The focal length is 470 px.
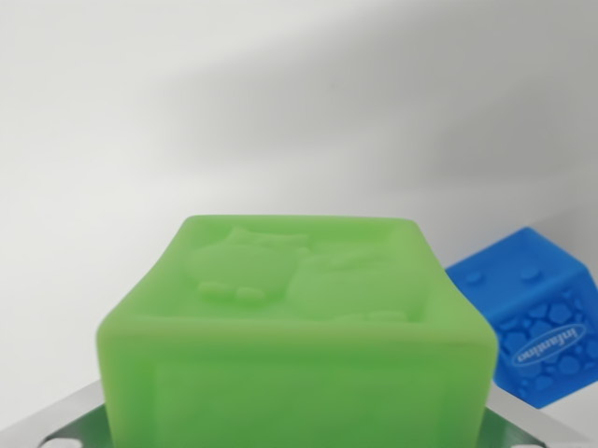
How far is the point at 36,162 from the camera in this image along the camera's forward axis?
8.93 inches

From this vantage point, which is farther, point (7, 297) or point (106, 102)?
point (7, 297)

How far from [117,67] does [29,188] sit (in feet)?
0.243

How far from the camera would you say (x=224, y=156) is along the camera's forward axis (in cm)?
22.5

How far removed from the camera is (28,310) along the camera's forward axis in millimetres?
250

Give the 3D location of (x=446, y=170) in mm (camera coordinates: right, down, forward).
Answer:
(66, -26, 225)

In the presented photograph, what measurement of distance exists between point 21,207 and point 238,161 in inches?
4.32

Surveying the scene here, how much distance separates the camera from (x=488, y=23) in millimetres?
206

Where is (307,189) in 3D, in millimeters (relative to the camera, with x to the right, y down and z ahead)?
(1, -18, 229)

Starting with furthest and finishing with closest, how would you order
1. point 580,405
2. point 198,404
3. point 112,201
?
point 580,405, point 112,201, point 198,404

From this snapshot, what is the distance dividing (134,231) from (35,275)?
5.9cm

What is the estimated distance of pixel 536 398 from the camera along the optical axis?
0.680ft

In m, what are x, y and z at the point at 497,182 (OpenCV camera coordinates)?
(0.091, -0.021, 0.226)

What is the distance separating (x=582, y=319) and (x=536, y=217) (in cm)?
5.6

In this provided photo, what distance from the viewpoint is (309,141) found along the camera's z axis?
0.222m

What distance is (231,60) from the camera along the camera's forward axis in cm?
21.2

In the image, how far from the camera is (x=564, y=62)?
0.689 feet

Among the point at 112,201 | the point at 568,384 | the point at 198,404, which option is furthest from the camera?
the point at 112,201

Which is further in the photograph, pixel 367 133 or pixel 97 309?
pixel 97 309

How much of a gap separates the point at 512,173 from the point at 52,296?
23.8 centimetres

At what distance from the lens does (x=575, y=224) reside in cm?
23.2

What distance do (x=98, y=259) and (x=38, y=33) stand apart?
10.8cm
